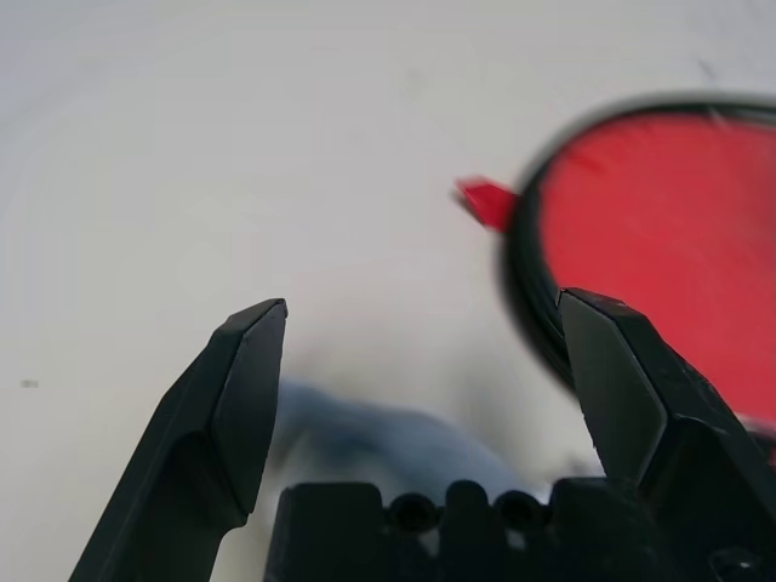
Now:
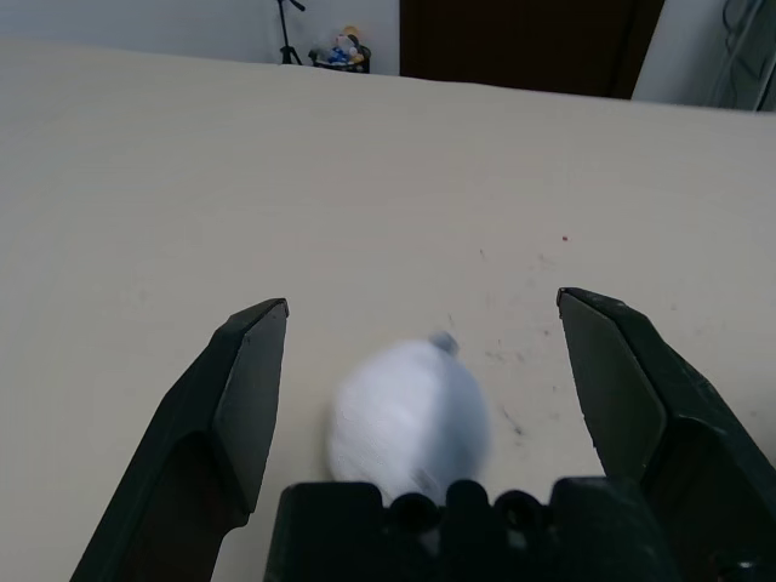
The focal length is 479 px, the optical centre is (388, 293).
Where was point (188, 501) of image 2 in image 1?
on the gripper
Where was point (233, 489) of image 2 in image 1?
on the gripper
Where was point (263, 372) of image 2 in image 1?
on the gripper
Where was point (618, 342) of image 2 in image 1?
on the gripper
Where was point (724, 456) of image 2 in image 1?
on the gripper
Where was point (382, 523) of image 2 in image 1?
on the gripper
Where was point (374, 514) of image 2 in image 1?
on the gripper
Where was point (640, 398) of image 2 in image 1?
on the gripper
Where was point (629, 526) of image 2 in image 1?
on the gripper
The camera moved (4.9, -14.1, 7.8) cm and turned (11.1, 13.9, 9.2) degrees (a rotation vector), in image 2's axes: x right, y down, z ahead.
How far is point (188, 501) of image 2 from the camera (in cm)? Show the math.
In image 1: it moves with the camera, so can't triangulate
Estimated depth: about 7.7 cm
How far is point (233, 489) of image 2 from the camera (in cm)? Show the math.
In image 1: it moves with the camera, so can't triangulate
Estimated depth: about 8.7 cm
